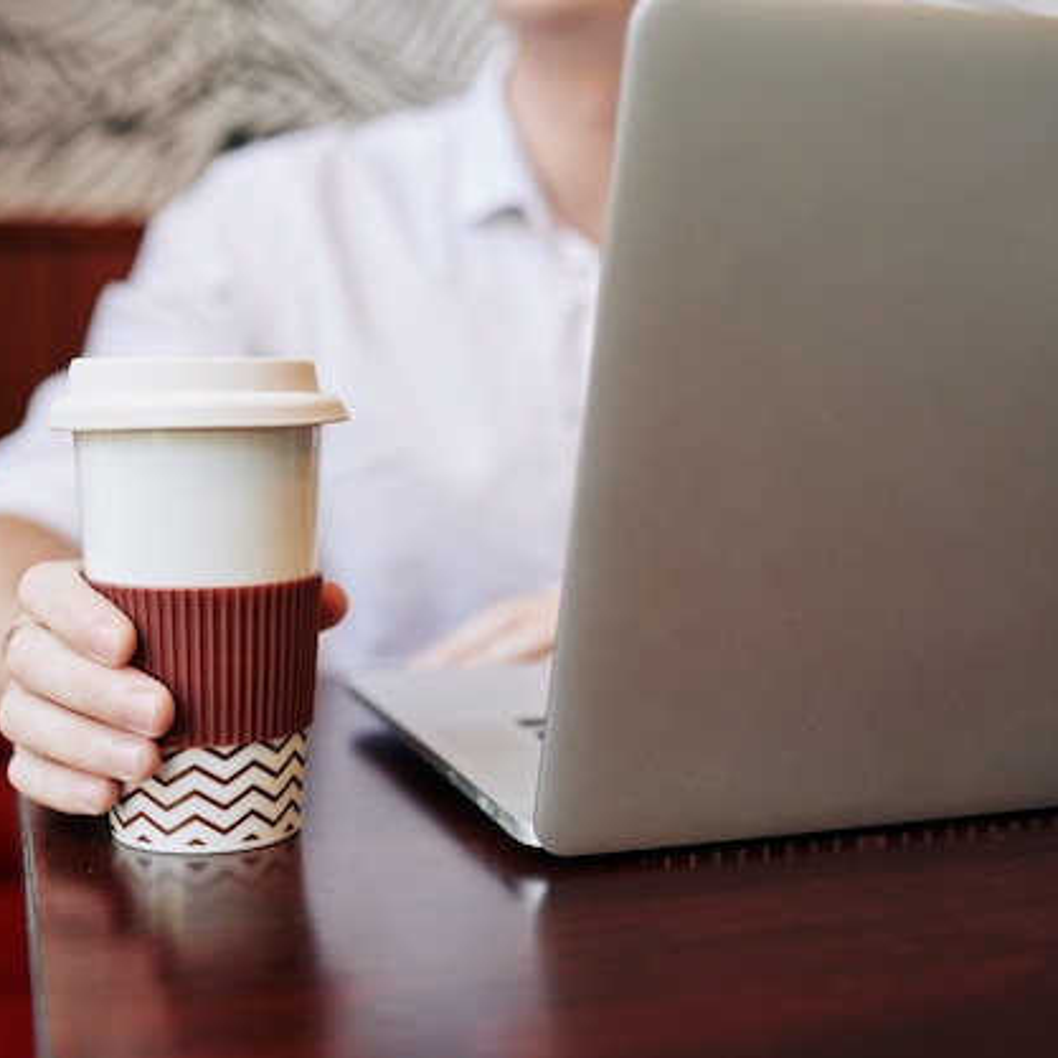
The real-world length of the white cup lid at x=191, y=394 comes to approximately 81 mm.
The physical length of the ceramic travel mug at x=209, y=577 comes to roughly 142 mm.
From the viewpoint of this photo, the white cup lid at x=191, y=394 is 562 mm away.
